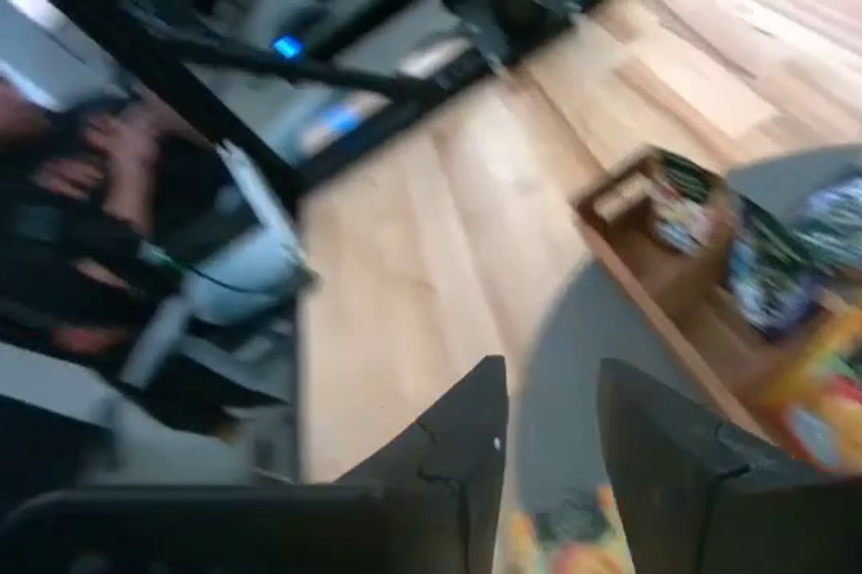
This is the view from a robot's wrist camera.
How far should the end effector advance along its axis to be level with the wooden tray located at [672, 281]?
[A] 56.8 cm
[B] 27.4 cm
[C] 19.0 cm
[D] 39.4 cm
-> C
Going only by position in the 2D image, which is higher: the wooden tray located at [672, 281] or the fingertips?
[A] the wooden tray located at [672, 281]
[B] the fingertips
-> A
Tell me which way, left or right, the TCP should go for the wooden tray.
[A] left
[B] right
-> B
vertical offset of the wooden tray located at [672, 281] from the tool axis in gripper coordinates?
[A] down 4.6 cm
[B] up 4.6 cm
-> A
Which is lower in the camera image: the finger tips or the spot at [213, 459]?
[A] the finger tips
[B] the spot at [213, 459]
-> B
